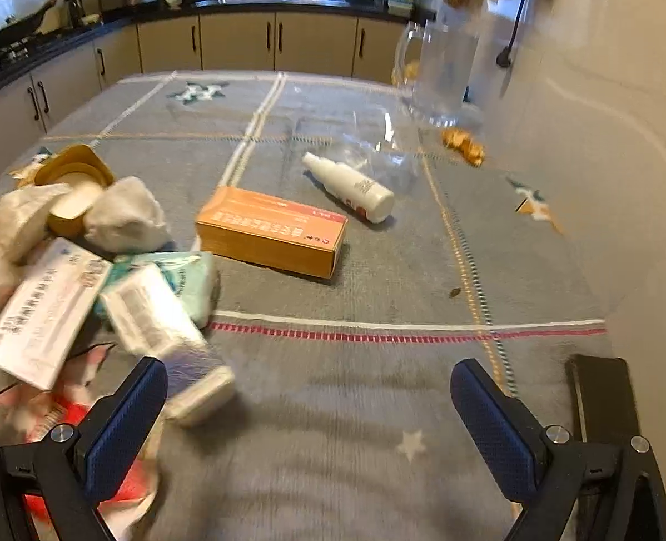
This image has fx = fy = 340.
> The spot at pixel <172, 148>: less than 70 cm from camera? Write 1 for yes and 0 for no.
1
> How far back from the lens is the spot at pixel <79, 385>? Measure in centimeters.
Approximately 15.2 cm.
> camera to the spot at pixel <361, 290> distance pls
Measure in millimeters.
It's roughly 235 mm from the lens.
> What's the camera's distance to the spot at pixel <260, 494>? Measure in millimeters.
Close to 137 mm.
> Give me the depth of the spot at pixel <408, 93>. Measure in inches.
Roughly 21.4 in.
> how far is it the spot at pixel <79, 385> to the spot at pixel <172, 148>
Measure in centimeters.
Roughly 27.7 cm in a straight line.
